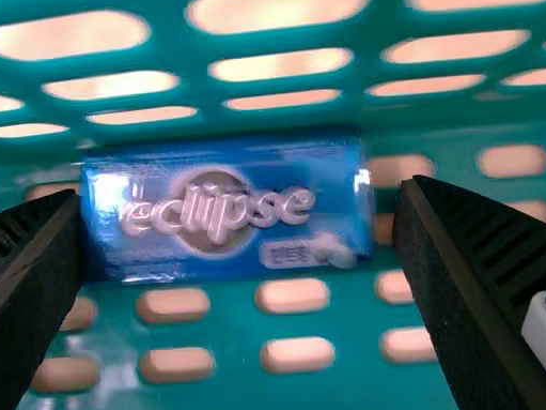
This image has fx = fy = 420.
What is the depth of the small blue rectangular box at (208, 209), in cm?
10.9
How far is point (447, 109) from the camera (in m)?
0.11
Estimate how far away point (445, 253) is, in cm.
8.6
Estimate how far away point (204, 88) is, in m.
0.09
